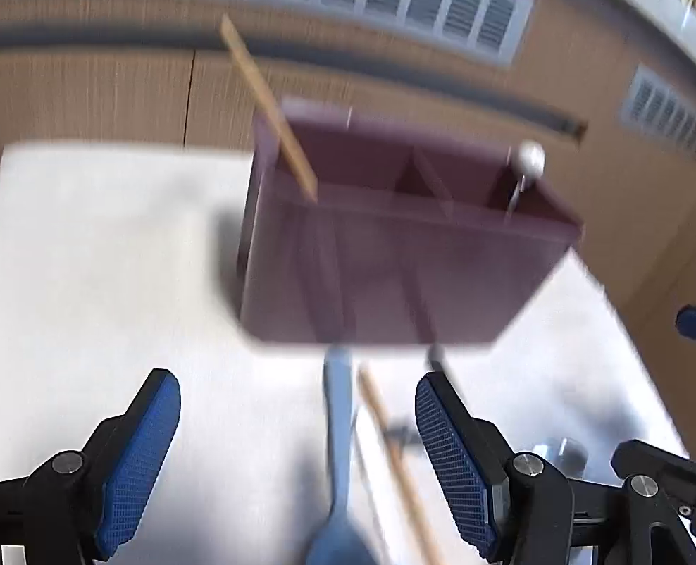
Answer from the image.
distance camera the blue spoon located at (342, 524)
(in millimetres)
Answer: 173mm
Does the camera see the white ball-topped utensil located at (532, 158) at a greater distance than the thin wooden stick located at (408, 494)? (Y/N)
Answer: Y
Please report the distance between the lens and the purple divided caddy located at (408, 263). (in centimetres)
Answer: 20.3cm
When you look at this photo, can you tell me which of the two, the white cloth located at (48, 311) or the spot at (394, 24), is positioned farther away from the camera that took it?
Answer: the spot at (394, 24)
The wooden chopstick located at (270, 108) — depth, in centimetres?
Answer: 20.6cm
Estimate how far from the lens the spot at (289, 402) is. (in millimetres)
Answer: 215mm
